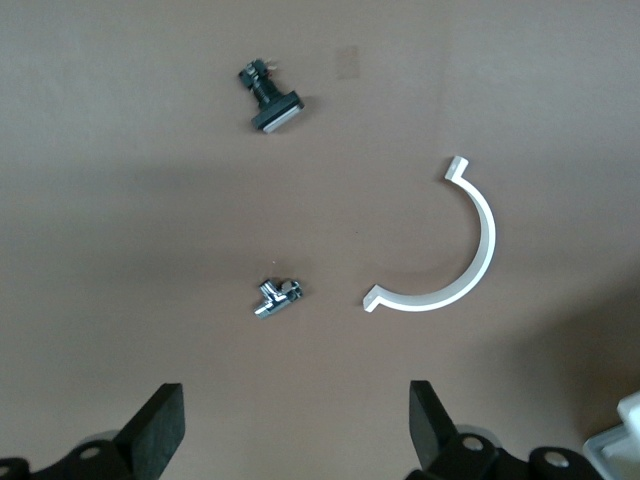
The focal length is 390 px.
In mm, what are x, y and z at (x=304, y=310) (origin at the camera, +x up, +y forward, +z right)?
(-79, 461, -22)

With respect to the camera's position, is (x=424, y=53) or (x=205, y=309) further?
(x=205, y=309)

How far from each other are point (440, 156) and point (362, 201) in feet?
0.31

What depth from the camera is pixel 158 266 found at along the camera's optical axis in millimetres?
446

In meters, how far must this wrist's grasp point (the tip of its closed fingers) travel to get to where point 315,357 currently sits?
0.33

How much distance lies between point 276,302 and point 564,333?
0.35m

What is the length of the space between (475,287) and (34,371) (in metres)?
0.56

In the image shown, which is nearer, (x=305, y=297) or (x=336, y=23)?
(x=336, y=23)

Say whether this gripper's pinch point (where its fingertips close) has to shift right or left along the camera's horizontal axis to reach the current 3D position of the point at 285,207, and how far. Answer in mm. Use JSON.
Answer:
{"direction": "left", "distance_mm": 31}

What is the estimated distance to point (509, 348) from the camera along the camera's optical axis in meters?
0.47

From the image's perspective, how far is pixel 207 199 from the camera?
422 millimetres

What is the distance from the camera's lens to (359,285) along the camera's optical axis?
1.479ft

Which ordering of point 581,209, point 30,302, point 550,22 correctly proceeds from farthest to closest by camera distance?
point 30,302 → point 581,209 → point 550,22

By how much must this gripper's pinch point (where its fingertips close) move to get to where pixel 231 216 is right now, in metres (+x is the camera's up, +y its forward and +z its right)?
(0.093, 0.263, -0.091)

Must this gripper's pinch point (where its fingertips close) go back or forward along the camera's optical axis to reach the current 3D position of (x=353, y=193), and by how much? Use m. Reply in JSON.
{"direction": "forward", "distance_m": 0.254}

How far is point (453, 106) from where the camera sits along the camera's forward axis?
0.39 metres

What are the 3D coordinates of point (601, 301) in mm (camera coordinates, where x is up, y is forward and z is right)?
(-67, 453, 329)

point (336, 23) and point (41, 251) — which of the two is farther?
point (41, 251)

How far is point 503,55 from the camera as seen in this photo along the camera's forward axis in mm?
375

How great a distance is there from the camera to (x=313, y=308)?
46.0 centimetres

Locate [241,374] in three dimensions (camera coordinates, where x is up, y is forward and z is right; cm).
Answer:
(-16.5, 49.0, -10.3)

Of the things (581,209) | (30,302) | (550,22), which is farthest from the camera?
(30,302)

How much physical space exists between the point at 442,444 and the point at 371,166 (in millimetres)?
329

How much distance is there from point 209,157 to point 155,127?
62 millimetres

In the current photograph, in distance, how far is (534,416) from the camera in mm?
505

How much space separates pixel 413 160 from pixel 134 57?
298 mm

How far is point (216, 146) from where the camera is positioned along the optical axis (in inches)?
15.93
